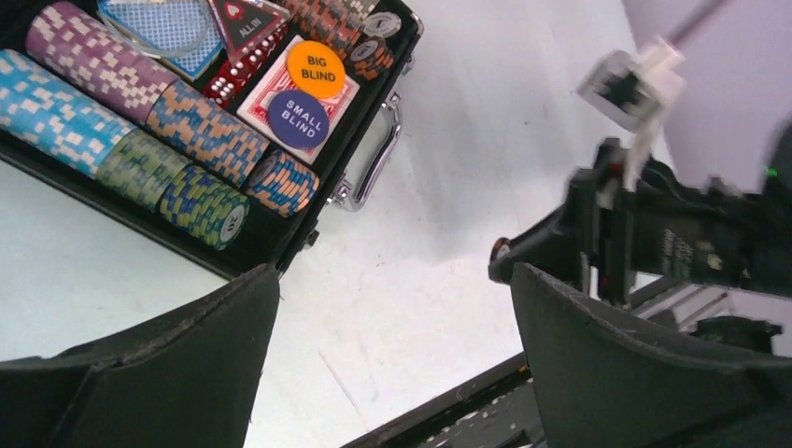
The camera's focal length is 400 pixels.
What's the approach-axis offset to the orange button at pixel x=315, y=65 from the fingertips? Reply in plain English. Still 22.2 centimetres.
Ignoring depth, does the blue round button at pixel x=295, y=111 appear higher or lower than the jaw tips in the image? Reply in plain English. In the image, the blue round button at pixel x=295, y=111 appears higher than the jaw tips.
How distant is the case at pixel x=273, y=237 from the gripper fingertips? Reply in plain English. 15.6 centimetres from the fingertips.
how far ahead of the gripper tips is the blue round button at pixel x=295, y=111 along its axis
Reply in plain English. About 18.0 centimetres, forward only.
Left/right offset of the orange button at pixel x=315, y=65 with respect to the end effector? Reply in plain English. About 6.4 centimetres to the left, I think.
